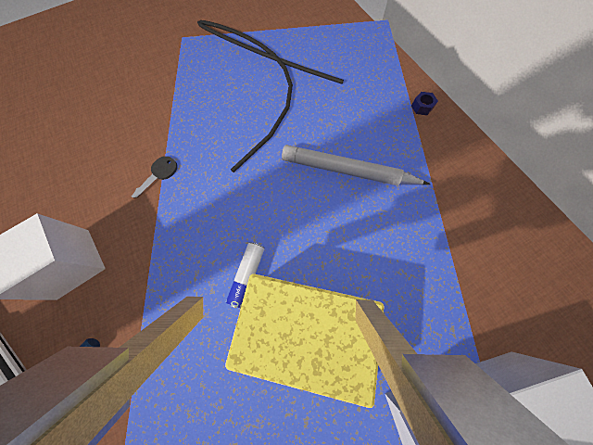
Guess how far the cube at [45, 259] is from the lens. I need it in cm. 16.4 centimeters
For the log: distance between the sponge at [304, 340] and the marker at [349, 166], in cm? 14.5 centimeters
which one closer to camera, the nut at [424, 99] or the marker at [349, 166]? the marker
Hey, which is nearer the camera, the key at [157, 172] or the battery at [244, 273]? the battery
